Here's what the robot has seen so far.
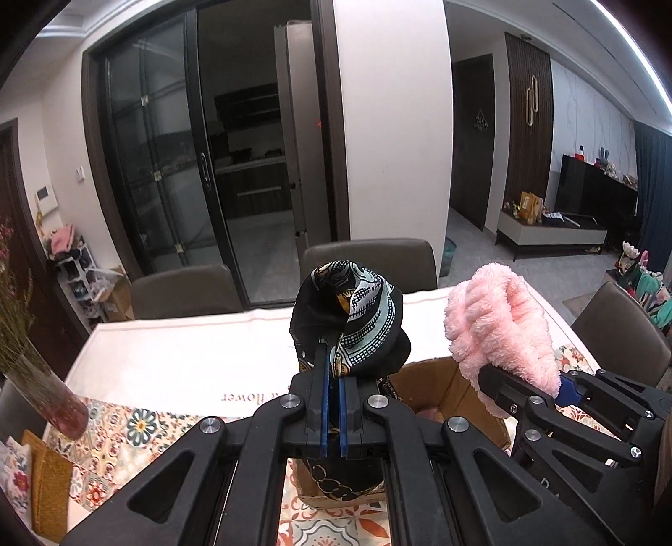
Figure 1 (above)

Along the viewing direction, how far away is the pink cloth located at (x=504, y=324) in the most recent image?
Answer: Roughly 11 centimetres.
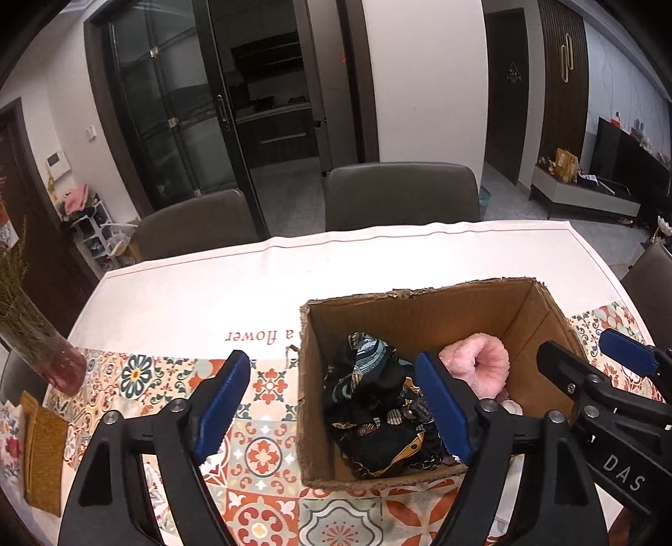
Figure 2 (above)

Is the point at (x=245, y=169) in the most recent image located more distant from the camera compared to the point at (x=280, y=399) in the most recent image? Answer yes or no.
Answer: Yes
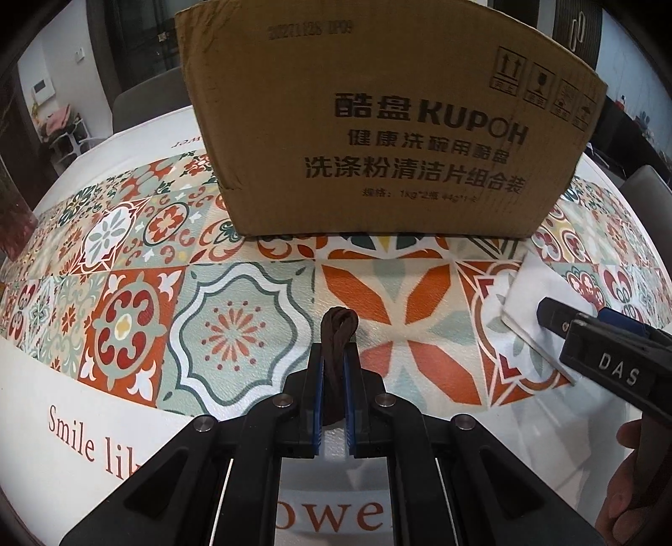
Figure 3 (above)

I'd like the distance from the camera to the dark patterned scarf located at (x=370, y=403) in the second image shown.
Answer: The dark patterned scarf located at (x=370, y=403) in the second image shown sits about 20 centimetres away.
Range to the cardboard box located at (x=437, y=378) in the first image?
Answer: 33 centimetres, roughly.
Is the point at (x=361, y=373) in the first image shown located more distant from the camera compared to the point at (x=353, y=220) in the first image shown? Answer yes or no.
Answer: No
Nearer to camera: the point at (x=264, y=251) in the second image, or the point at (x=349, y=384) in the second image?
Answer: I'd say the point at (x=349, y=384) in the second image.
